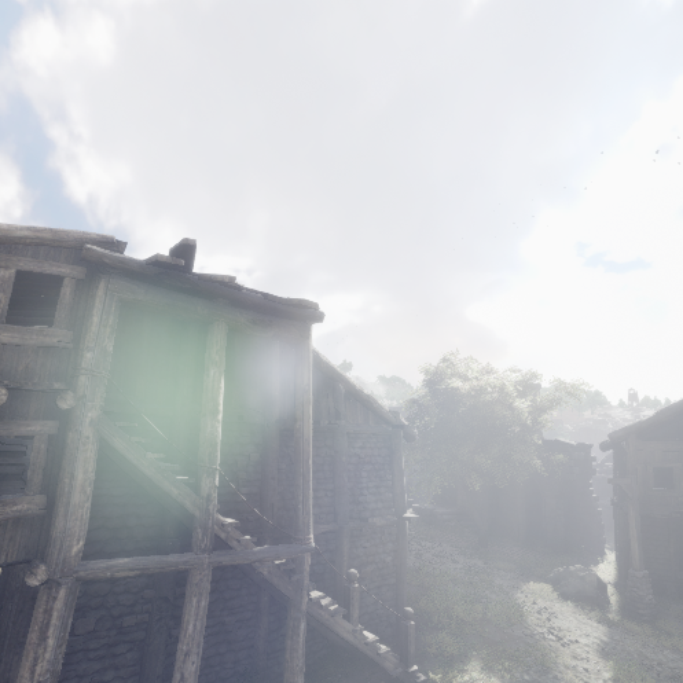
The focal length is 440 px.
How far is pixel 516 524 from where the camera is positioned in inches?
1147

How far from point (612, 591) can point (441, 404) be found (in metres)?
11.1

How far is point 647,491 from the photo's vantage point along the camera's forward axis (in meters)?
18.7

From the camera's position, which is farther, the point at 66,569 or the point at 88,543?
the point at 88,543

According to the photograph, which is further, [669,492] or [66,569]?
[669,492]

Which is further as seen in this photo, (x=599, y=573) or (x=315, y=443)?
(x=599, y=573)

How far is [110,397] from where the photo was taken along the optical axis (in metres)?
9.98

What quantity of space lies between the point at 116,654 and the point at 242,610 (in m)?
2.83

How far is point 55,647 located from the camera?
22.3 feet

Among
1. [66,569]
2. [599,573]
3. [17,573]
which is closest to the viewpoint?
[66,569]

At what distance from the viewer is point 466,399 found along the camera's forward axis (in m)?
23.6

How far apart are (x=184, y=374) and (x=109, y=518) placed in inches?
140

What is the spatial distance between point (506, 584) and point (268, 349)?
14.7 meters

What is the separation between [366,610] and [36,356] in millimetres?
11255

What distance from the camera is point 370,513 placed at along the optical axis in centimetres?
1369

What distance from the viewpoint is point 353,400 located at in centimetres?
1425

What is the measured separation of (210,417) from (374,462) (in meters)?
6.83

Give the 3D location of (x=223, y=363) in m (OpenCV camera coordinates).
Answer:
(-2.53, 0.50, 9.46)

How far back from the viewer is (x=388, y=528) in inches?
551

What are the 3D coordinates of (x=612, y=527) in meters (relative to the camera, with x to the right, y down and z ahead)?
(23.96, 16.52, 38.04)

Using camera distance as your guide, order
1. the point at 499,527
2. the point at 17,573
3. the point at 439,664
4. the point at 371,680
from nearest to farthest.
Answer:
the point at 17,573 → the point at 371,680 → the point at 439,664 → the point at 499,527

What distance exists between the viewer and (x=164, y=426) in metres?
10.6

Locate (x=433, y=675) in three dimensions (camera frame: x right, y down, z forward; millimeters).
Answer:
(2426, 8824, 11261)
